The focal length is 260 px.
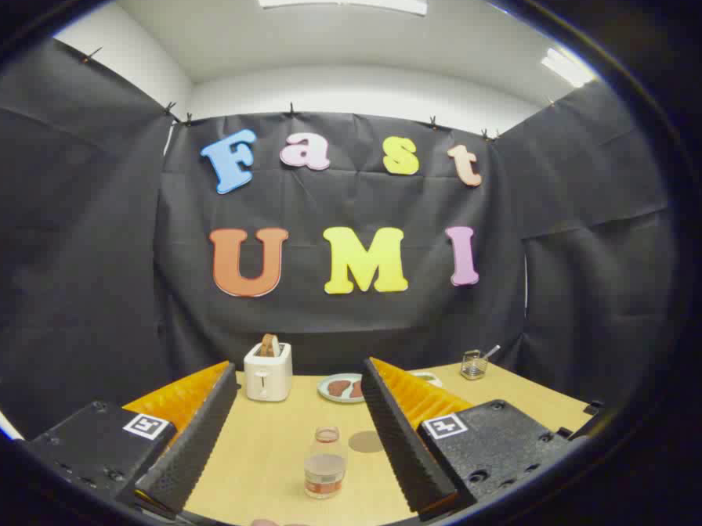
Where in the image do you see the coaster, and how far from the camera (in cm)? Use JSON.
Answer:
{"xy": [365, 442], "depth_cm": 42.8}

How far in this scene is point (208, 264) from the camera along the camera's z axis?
929mm

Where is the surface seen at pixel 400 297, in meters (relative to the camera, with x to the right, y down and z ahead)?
(0.209, 0.158, 1.042)

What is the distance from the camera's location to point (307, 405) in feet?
2.01

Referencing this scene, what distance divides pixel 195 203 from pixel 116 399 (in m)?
1.01

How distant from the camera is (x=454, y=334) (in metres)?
1.07

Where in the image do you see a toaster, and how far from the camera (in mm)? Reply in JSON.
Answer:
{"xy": [268, 371], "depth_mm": 629}

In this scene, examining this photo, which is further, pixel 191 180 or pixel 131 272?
pixel 191 180

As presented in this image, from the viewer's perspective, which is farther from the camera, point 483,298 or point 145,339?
point 483,298

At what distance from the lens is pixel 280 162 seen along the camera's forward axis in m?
1.03

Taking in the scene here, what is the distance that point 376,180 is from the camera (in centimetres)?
108.9

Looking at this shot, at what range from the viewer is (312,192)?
103.7 centimetres

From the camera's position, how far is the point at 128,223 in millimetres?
702

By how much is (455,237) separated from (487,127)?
1.09 meters

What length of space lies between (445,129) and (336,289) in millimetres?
1199

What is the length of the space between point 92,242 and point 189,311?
50.6 cm

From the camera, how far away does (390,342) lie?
3.304ft

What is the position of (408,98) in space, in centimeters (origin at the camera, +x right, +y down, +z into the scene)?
(44.2, -120.9, 130.9)

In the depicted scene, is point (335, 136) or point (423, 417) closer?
point (423, 417)
